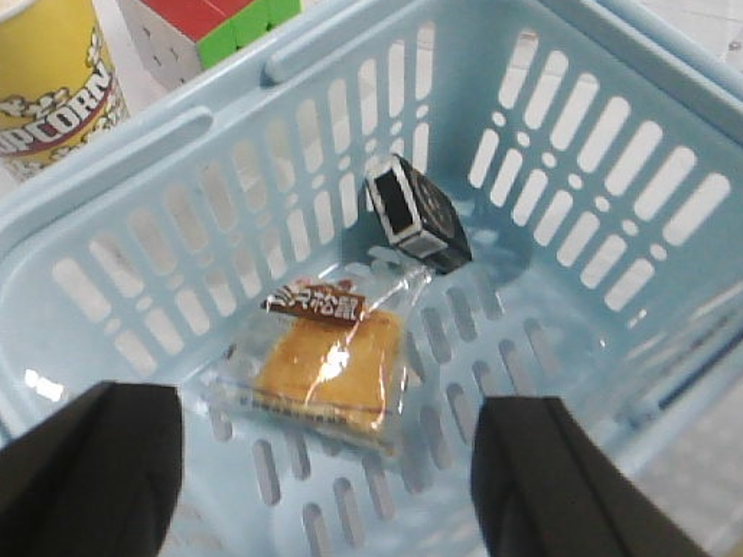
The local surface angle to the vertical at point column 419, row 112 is 4°.
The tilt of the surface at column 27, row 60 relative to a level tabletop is 83°.
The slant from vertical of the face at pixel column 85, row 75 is 6°.
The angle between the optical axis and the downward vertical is 26°.
